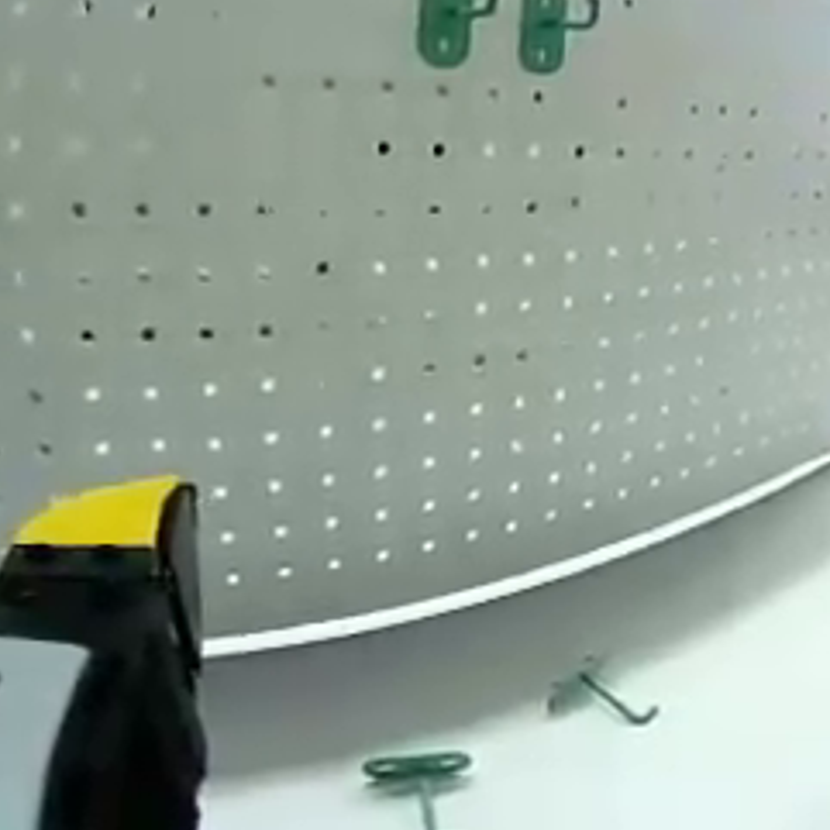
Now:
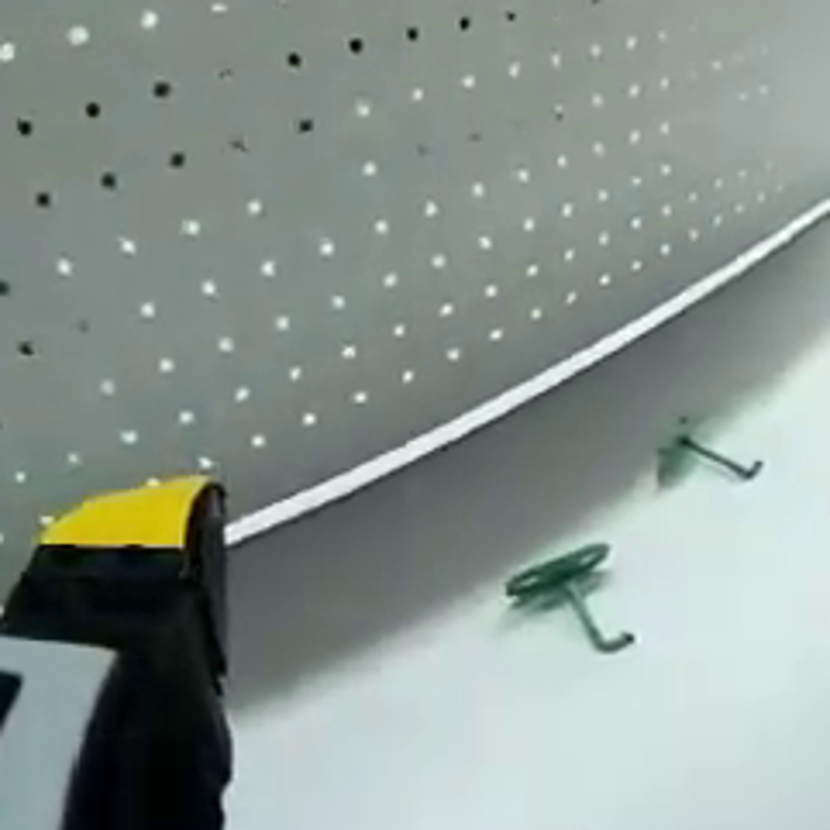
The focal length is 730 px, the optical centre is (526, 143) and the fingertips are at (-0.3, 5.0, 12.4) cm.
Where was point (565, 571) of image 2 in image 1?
[423, 768]
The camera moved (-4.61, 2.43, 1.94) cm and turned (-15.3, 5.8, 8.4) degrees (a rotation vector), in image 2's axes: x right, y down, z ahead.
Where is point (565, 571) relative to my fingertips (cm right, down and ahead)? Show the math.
Match in image 1: (423, 768)
Lens distortion: large, but it mostly cancels out here
Without the rotation = (423, 768) rotated by (15.3, -5.8, -8.4) degrees = (436, 504)
Parallax in x = 436 - 565 = -129 px
Pixels from centre = 436 - 526 = -90 px
Depth = (focal length * move right - pixels from centre * move ahead) / parallax = (730 * (-4.61) - (-90) * 1.94) / (-129) = (-3365.3 - (-174.6)) / (-129) = -3190.7 / (-129) = 24.7 cm
Right of the camera: about 1.5 cm
Down from the camera: about 16.5 cm
From the fingertips = (right, down, depth) - fingertips = (1.5, 16.5, 24.7) - (-0.3, 5.0, 12.4) = (1.8, 11.5, 12.3) cm
Would the fingertips close on that exact spot? no
